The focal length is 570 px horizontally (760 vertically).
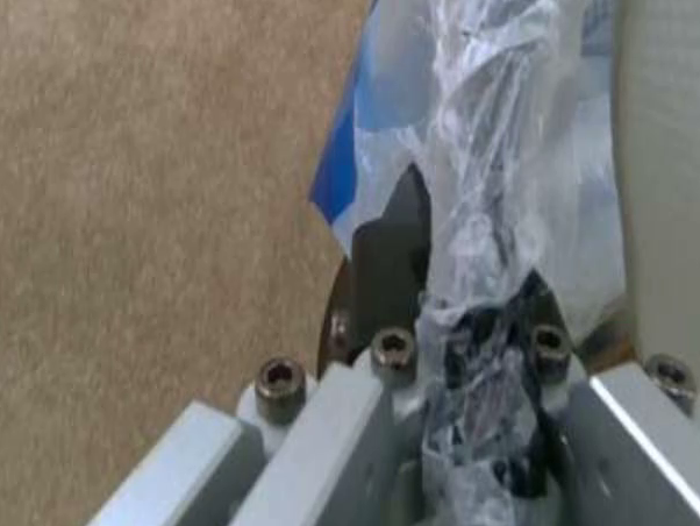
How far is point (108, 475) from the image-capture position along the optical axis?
0.36 meters

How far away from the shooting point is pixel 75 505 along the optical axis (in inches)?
14.06

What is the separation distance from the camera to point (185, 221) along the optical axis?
0.43 m

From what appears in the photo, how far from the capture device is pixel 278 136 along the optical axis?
1.532 ft

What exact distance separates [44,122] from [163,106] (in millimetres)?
85

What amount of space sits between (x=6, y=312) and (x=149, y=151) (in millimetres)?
127

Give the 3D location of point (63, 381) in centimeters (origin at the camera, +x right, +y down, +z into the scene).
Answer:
(-18.4, 5.6, 37.7)

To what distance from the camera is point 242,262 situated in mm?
426

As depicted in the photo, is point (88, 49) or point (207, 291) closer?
point (207, 291)

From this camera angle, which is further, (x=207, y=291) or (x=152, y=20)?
(x=152, y=20)

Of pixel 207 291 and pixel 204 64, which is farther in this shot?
pixel 204 64

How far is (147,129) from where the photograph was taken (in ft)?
1.46

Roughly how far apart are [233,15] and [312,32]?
7.0 cm

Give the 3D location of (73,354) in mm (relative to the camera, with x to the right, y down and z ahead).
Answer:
(-180, 44, 383)

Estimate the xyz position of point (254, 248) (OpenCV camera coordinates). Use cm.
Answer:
(-7.1, -0.9, 43.1)

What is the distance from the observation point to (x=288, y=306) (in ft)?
1.38

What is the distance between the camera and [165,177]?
436 mm

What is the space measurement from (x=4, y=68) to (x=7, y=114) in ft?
0.11

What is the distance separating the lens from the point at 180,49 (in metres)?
0.48

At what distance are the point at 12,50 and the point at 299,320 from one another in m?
0.28
